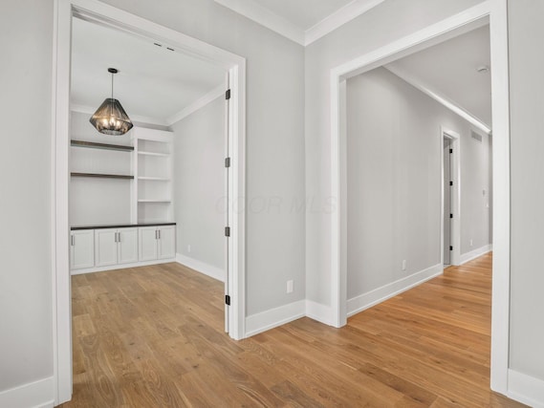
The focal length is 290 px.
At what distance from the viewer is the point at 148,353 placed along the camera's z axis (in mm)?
2224

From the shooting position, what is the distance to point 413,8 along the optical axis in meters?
2.16

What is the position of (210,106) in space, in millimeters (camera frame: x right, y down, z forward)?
(-1003, -1600, 4735)

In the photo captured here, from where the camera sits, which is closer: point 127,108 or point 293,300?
point 293,300

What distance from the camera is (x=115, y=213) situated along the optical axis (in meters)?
5.62

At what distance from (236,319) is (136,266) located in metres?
3.58

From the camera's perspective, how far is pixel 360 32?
8.19ft

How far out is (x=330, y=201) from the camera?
2.73m

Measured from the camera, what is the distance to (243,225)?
2.49 metres

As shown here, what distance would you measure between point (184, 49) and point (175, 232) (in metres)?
4.18

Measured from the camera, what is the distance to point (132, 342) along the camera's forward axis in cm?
240

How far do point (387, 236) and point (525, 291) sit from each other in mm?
1838

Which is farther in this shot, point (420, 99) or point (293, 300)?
point (420, 99)

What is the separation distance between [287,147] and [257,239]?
3.09 feet

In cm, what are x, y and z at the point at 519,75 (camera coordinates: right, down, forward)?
(144, -75, 166)

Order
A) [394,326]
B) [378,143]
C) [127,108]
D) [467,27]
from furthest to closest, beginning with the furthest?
[127,108]
[378,143]
[394,326]
[467,27]

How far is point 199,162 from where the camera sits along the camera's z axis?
5035 millimetres

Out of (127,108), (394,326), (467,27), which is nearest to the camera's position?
(467,27)

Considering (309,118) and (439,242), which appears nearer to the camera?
(309,118)

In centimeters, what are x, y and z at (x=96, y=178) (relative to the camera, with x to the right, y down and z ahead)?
(-329, -48, 542)

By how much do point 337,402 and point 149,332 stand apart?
1.76m

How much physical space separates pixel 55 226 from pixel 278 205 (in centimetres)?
170

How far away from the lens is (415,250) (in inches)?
156
